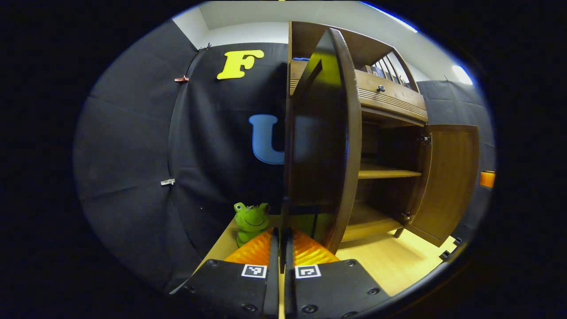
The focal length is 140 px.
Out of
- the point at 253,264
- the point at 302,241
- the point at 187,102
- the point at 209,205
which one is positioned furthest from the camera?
the point at 209,205

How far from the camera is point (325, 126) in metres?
0.12

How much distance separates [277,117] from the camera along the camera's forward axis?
30.14 inches

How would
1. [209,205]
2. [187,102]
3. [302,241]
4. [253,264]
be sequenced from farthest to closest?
1. [209,205]
2. [187,102]
3. [302,241]
4. [253,264]

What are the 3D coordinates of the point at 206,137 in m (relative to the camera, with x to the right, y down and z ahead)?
(-0.445, -0.164, 0.732)

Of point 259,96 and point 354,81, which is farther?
point 259,96

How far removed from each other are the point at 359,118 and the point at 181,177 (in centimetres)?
93.1

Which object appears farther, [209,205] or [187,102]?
[209,205]

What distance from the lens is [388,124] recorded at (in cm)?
51.8

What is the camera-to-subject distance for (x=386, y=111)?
337mm

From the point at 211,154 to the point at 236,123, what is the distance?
25.5 centimetres

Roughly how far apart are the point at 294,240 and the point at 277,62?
1.04 metres

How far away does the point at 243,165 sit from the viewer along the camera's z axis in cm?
79.8

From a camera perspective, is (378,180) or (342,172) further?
(378,180)

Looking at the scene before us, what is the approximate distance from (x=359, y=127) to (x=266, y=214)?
20.50 inches

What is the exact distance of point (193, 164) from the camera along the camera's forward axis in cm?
73.4

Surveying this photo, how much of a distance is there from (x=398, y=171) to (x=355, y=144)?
52.8 cm

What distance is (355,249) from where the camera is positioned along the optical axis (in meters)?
0.44

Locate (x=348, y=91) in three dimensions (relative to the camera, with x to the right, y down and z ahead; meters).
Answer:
(0.044, -0.053, 0.076)

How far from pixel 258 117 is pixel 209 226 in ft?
2.96

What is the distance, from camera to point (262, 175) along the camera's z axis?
819mm

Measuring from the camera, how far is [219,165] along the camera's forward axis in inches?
30.59

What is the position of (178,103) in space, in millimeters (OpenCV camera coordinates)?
(-644, -408, 630)
